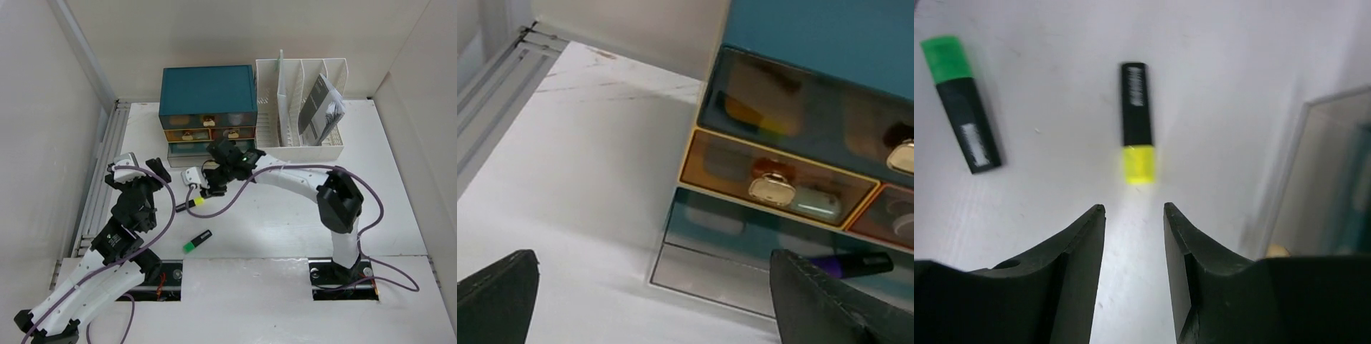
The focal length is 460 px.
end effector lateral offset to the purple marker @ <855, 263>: 20.7 cm right
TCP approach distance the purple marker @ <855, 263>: 18.4 cm
